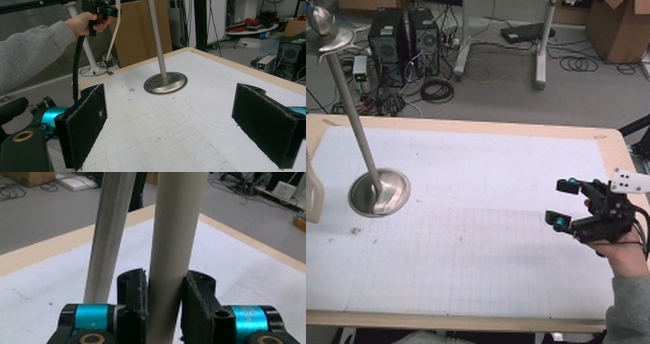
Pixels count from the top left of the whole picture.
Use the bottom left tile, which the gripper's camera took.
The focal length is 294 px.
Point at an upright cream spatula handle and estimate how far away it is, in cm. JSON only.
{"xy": [175, 246], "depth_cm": 9.1}
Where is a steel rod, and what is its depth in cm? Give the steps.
Position in the image: (114, 214)
Opposite edges: (98, 207), (126, 213)
Span in pixels = sqrt((126 - 98)^2 + (213 - 207)^2) = 29 px
Actual span: about 1.7 cm
Depth = focal length * actual span / span in pixels = 294 * 1.7 / 29 = 17.2 cm
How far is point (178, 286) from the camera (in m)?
0.098
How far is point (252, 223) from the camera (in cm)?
273.2
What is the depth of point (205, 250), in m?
0.665
